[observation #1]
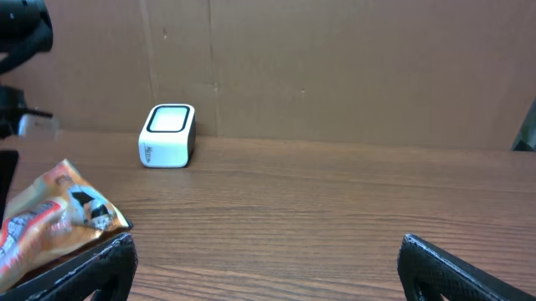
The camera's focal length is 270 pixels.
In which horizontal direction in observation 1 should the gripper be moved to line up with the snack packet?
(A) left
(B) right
(A)

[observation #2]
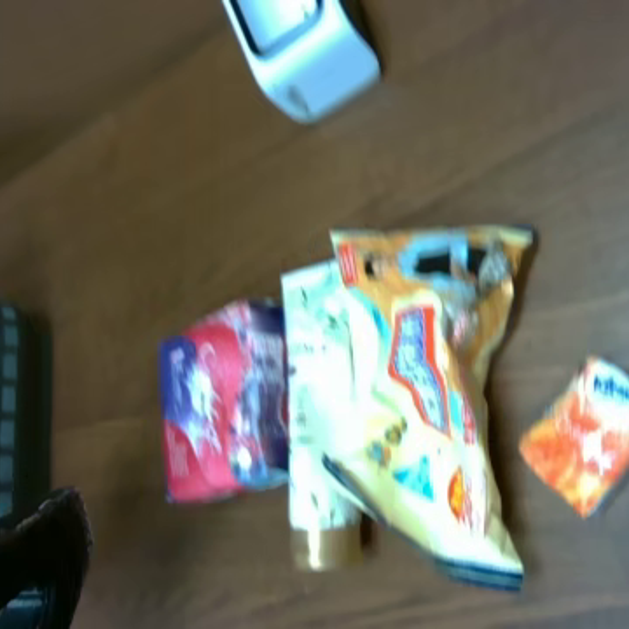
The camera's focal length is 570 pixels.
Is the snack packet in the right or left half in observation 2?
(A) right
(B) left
(A)

